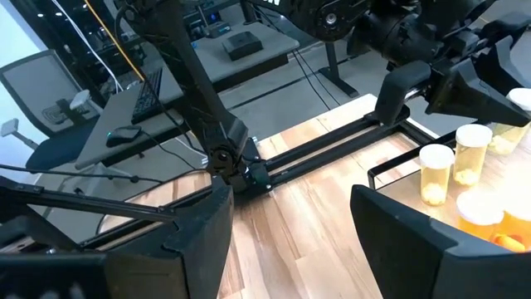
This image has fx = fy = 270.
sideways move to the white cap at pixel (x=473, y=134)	Right: 0.17 metres
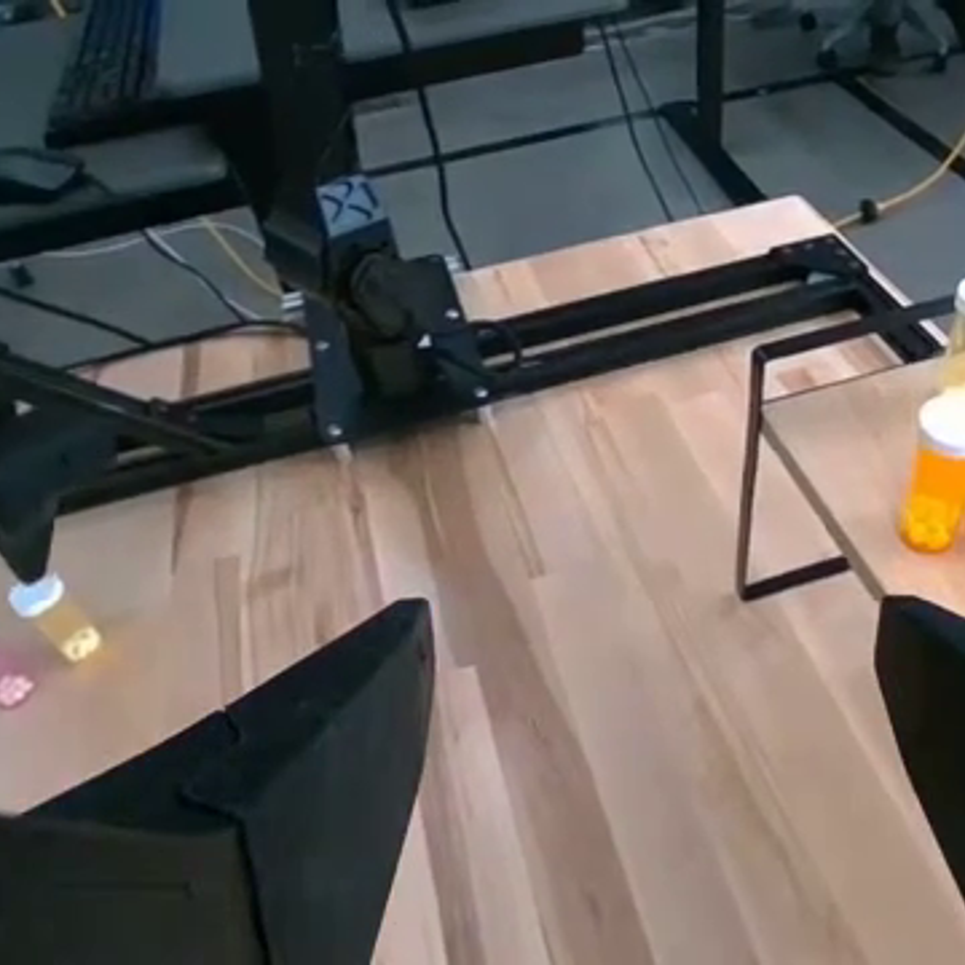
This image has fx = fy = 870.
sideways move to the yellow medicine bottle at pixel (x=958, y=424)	Right: 0.12 metres
